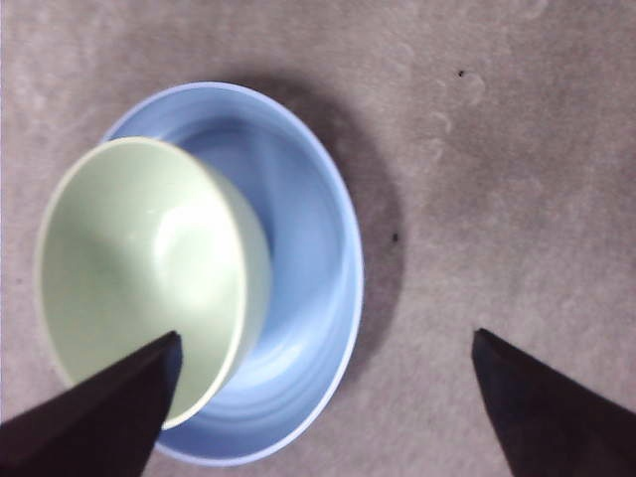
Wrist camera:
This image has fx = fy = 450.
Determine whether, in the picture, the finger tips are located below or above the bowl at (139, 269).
Below.
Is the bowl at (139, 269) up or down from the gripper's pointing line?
Down.
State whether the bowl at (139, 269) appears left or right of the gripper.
Left.
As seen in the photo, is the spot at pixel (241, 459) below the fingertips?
Yes.
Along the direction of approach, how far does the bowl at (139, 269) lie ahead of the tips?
14.7cm.
